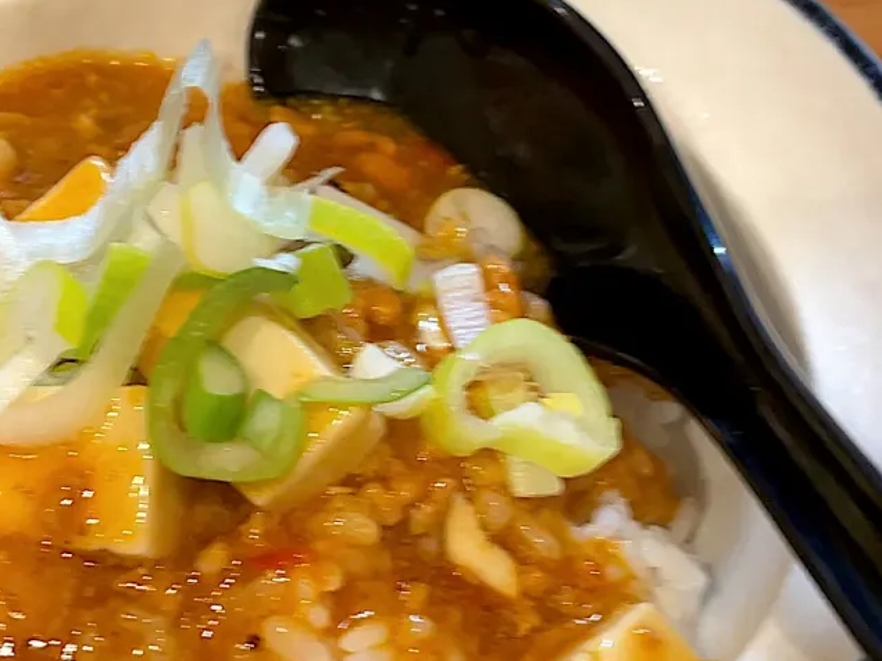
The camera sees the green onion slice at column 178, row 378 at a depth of 28 centimeters.
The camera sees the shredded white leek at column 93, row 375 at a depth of 28 centimeters.
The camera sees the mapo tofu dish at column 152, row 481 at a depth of 27 centimeters.
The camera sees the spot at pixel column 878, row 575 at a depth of 24 centimeters.
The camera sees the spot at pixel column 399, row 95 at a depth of 34 centimeters.
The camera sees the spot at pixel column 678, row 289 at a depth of 29 centimeters.
